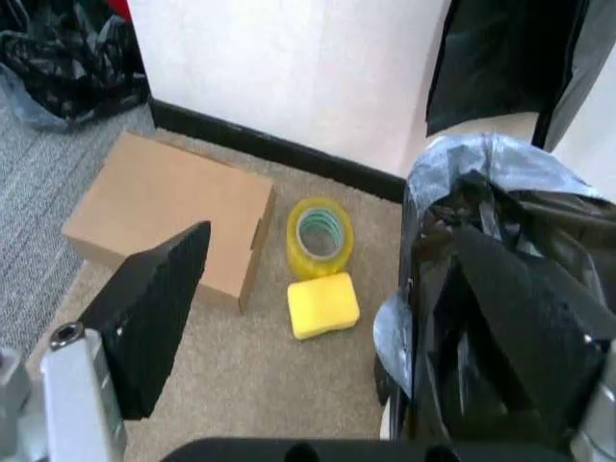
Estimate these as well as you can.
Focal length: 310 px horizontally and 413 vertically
The camera sees pixel (302,252) at a depth of 54 cm.
Pixel (66,204) appears at a camera distance of 57 cm.
Pixel (513,71) is at a depth of 39 cm.
Pixel (259,231) appears at a camera distance of 54 cm.
When pixel (377,430) and pixel (46,30) are compared by distance to the camera, the closer is pixel (377,430).
The distance from the camera to pixel (35,222) is 55 cm.
